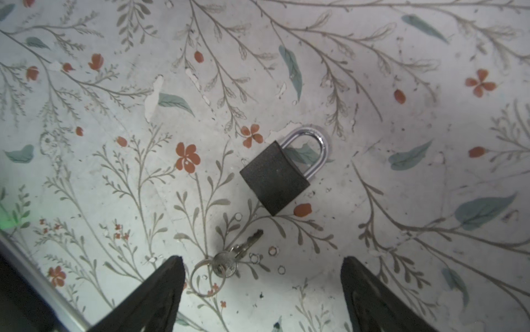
(1) Would the thin metal key require a move to the left to line up with the stationary gripper? Answer yes or no.
Solution: no
(2) Considering the location of the thin metal key at column 225, row 261, what displacement along the camera's left/right, up/down and forward/back would the dark padlock at column 271, row 174 need to reach it? I need it in centimeters.
Solution: left: 2.9 cm / down: 5.3 cm / forward: 1.4 cm
